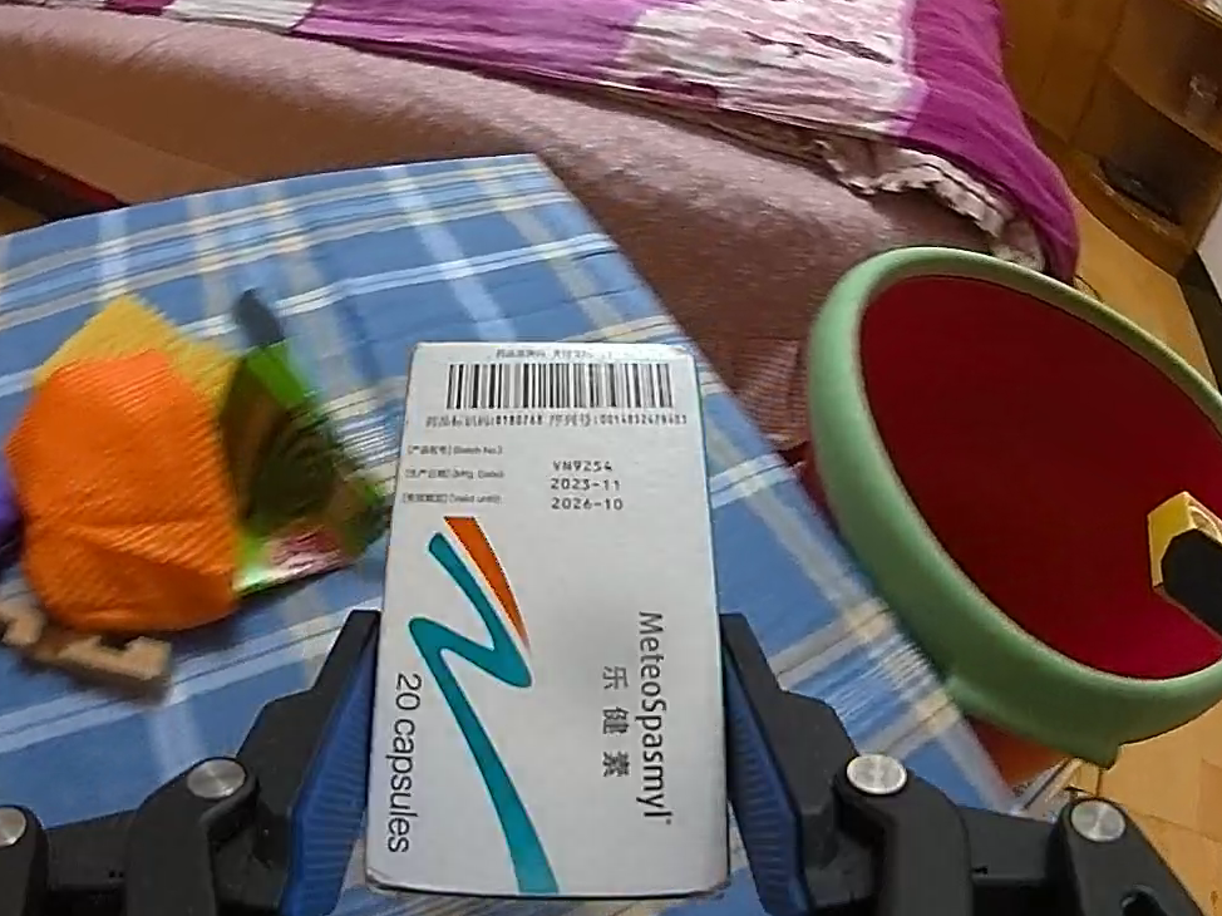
the green packet z-depth	0.224 m
the white MeteoSpasmyl capsule box physical width	0.048 m
real distance the white MeteoSpasmyl capsule box @ [548, 738] to the green packet @ [311, 511]	0.147 m
